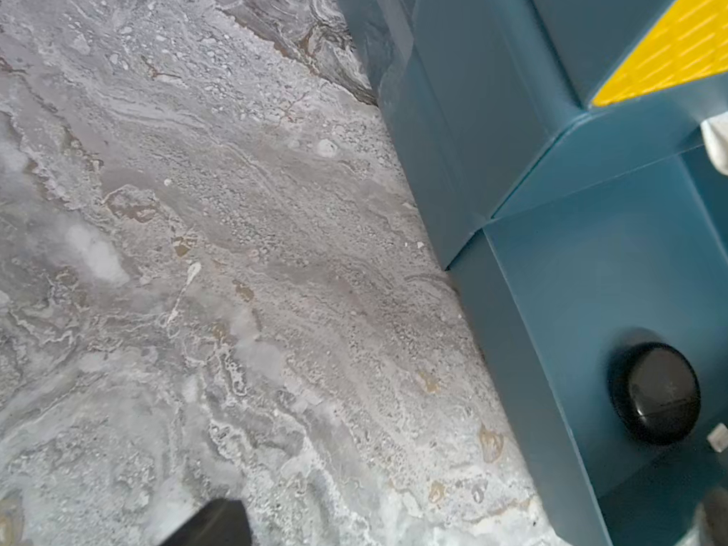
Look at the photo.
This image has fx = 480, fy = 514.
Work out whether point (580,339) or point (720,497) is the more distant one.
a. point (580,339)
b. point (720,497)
a
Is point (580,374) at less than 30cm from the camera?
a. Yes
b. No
a
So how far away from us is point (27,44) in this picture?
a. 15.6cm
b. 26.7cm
b
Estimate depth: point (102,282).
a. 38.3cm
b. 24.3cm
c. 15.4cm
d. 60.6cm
b
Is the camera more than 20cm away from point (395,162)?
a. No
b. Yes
b
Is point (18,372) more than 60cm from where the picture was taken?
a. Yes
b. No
b
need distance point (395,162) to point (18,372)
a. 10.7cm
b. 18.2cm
b
